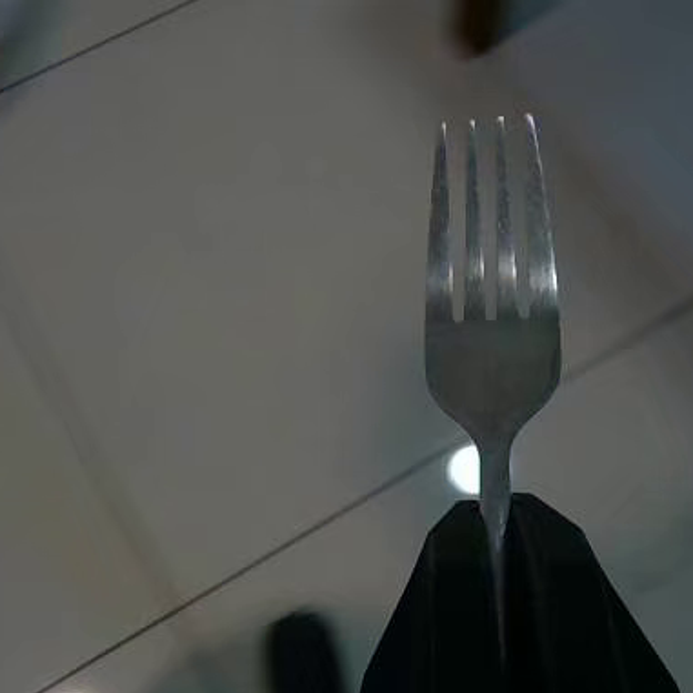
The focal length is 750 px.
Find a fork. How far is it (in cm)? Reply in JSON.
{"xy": [493, 370], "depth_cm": 11.9}
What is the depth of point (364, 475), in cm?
73.9
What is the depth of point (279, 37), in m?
0.87
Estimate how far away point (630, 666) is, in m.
0.07
